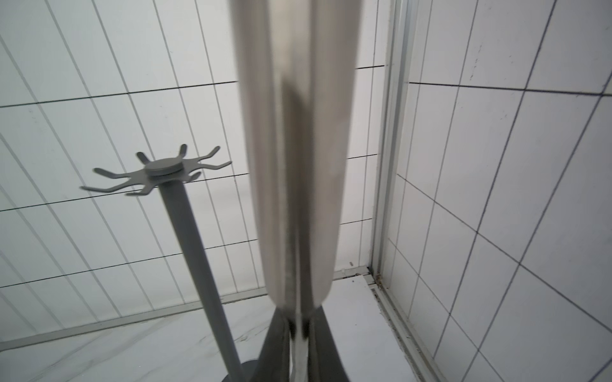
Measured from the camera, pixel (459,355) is 35.4 centimeters away.
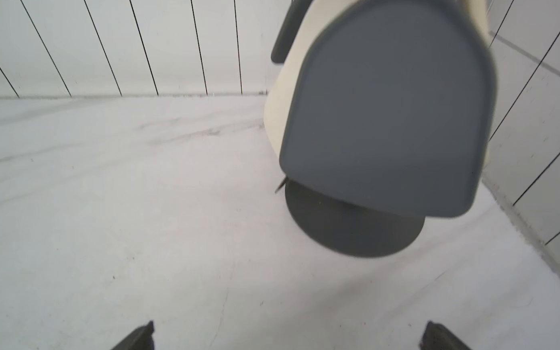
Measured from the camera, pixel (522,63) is 31.8 centimeters away.
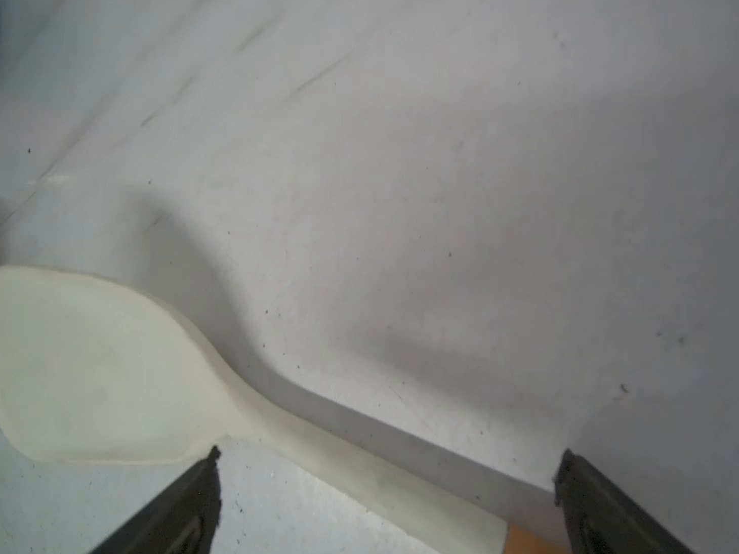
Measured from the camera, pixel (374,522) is 12.6 centimeters away.
